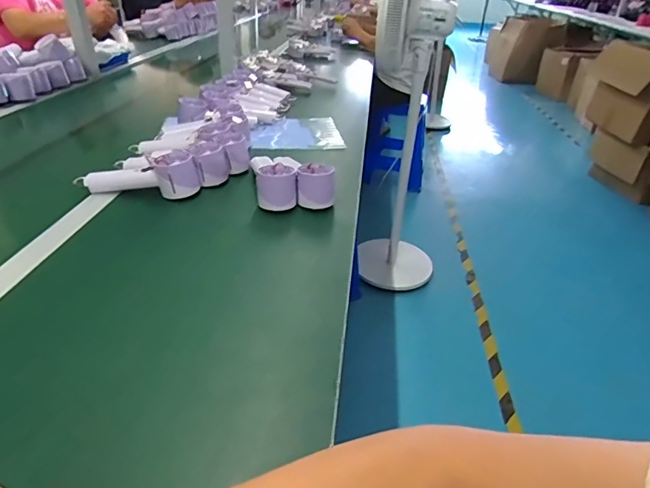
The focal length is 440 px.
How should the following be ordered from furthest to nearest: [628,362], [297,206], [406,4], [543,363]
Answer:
[543,363] → [628,362] → [406,4] → [297,206]

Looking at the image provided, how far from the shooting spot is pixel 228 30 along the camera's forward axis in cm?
122.4

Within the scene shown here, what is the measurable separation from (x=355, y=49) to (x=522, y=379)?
174.4 cm

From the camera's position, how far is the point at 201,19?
6.761 feet

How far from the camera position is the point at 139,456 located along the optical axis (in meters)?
0.396

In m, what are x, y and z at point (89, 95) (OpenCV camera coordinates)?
(-0.730, -0.462, 1.389)

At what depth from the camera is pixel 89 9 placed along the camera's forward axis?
158.6 centimetres

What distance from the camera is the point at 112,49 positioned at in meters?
1.407

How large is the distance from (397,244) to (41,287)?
1.480m

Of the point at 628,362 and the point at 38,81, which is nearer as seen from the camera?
the point at 38,81

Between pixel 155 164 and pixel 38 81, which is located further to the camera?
pixel 38 81

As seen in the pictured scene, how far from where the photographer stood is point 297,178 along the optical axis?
0.707 meters

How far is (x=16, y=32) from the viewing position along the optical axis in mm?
1540

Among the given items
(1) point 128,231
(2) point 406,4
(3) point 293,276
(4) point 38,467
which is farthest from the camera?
(2) point 406,4

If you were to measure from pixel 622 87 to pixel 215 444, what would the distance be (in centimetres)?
278.8

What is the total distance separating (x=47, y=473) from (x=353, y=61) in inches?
86.07

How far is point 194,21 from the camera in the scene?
2.056 metres

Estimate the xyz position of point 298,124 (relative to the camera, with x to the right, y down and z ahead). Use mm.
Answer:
(-62, -290, 1065)

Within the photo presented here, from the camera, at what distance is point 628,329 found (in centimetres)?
173.5

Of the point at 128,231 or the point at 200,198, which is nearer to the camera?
the point at 128,231

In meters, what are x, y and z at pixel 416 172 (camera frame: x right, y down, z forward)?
(0.481, -0.374, 2.302)

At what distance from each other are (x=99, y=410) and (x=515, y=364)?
1930mm

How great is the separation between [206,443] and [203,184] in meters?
0.454
